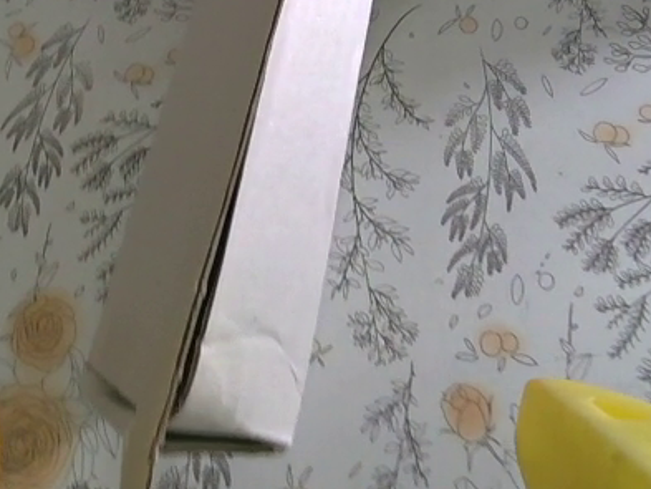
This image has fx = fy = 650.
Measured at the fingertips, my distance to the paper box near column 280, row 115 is 6.2 centimetres.
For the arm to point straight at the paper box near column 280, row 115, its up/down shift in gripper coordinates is 2.6 centimetres up.
